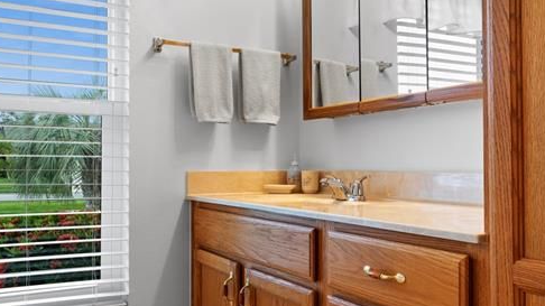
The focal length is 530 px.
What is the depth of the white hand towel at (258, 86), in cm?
228.1
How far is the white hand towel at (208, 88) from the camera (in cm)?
218.4
